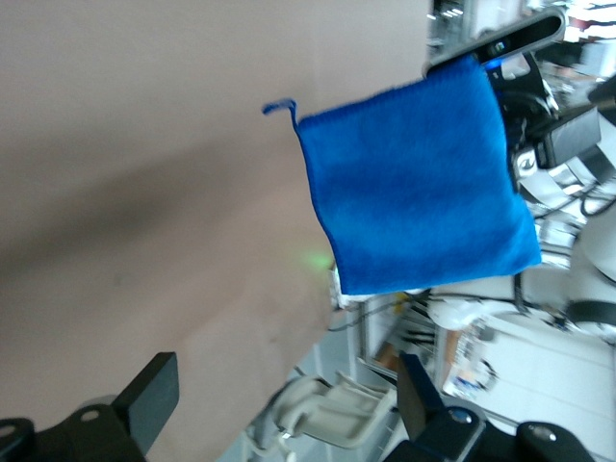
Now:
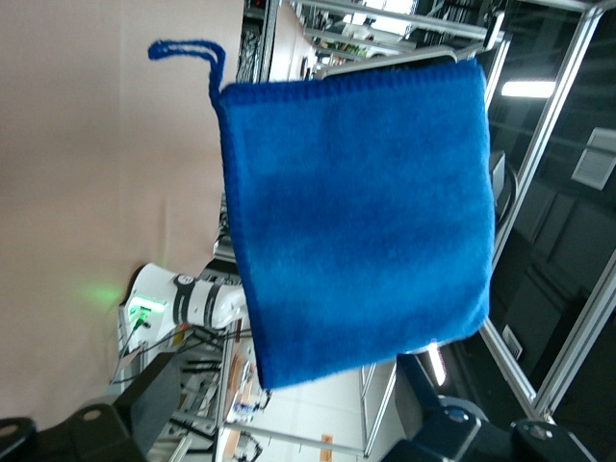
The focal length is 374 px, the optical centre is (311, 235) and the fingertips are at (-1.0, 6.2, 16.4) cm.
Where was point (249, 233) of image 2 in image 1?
[320, 199]
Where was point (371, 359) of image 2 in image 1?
[417, 284]
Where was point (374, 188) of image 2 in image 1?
[400, 164]
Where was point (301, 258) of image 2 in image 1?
[350, 213]
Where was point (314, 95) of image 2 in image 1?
[350, 113]
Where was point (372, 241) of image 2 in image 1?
[397, 200]
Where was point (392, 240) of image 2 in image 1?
[412, 198]
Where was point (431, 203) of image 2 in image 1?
[442, 171]
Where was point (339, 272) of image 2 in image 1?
[376, 221]
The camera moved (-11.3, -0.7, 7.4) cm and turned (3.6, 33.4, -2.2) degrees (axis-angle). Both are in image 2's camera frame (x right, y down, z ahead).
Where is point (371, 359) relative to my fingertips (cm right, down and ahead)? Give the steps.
Match in image 1: (417, 284)
Lens distortion: small
With the camera's turn undone = (417, 284) rotated by (-3.6, -33.4, 2.2) degrees = (190, 309)
Parallax in x = 190 - 371 = -181 px
Pixels from centre = 190 - 311 = -121 px
Depth = (focal length · move right - pixels from centre · move ahead) / parallax = (374 · (-11.3) - (-121) · 7.4) / (-181) = (-4226.2 - (-895.4)) / (-181) = -3330.8 / (-181) = 18.4 cm
Right of the camera = (x - centre x) · depth / focal length = (371 - 311) · 18.4 / 374 = 3.0 cm
Down from the camera = (y - centre y) · depth / focal length = (359 - 235) · 18.4 / 374 = 6.1 cm
Offset = (right, down, depth) - fingertips = (3.0, 6.1, 18.4) - (-1.0, 6.2, 16.4) = (4.0, -0.1, 2.0) cm
Between the fingers? no
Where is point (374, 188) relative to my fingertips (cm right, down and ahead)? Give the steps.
Match in image 1: (400, 164)
Lens distortion: small
With the camera's turn undone = (400, 164) rotated by (-3.6, -33.4, 2.2) degrees = (177, 186)
Parallax in x = 177 - 374 = -197 px
Pixels from centre = 177 - 311 = -134 px
Depth = (focal length · move right - pixels from centre · move ahead) / parallax = (374 · (-11.3) - (-134) · 7.4) / (-197) = (-4226.2 - (-991.6)) / (-197) = -3234.6 / (-197) = 16.4 cm
Right of the camera = (x - centre x) · depth / focal length = (374 - 311) · 16.4 / 374 = 2.8 cm
Down from the camera = (y - centre y) · depth / focal length = (188 - 235) · 16.4 / 374 = -2.1 cm
Offset = (right, down, depth) - fingertips = (2.8, -2.1, 16.4) - (-1.0, 6.2, 16.4) = (3.8, -8.3, 0.0) cm
Between the fingers? no
